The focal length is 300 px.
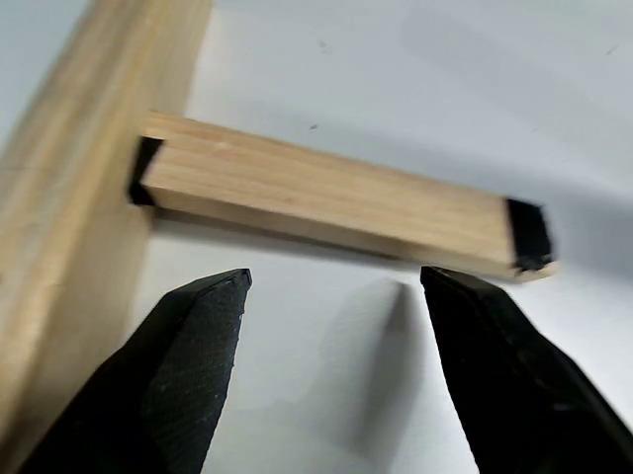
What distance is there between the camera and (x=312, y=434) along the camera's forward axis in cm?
8.0

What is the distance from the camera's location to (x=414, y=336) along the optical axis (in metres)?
0.096

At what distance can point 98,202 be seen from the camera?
2.87 inches

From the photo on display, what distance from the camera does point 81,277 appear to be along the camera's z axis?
0.228ft

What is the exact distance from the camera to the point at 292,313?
93 mm

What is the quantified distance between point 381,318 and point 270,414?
0.043 m

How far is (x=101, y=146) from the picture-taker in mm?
74

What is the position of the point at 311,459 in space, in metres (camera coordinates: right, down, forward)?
(-0.004, 0.053, 0.078)

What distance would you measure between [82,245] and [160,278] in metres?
0.028

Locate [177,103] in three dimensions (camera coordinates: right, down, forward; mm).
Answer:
(-55, -57, 112)

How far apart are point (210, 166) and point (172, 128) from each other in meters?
0.017

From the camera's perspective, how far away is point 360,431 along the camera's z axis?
0.084 metres

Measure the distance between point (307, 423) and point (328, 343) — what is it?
0.022 metres

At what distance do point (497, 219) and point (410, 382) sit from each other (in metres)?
0.062

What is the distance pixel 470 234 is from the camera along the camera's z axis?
0.100 metres

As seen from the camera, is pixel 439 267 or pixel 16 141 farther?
pixel 439 267

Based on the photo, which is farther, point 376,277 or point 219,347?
point 376,277

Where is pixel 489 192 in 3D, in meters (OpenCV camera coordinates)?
(0.058, -0.023, 0.107)

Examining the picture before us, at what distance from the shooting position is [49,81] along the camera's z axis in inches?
3.09

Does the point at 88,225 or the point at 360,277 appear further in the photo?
the point at 360,277

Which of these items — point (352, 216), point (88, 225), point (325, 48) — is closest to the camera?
point (88, 225)

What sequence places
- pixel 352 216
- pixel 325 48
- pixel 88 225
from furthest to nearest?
1. pixel 325 48
2. pixel 352 216
3. pixel 88 225

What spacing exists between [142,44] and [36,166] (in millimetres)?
48
